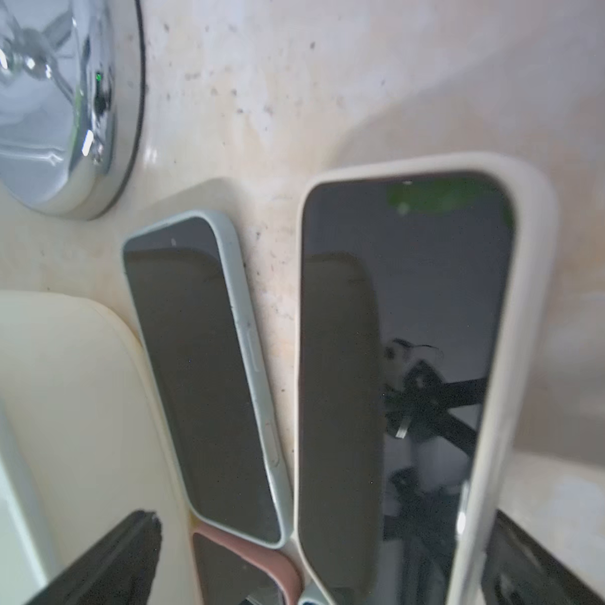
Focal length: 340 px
In this image, the phone near <182, 257> sits on the gripper's left.
Along where the gripper points, the separation between its tips and the phone near <182, 257> is 8 cm.
The vertical component of the phone near <182, 257>'s offset from the gripper axis, in the wrist image, is 4 cm up.
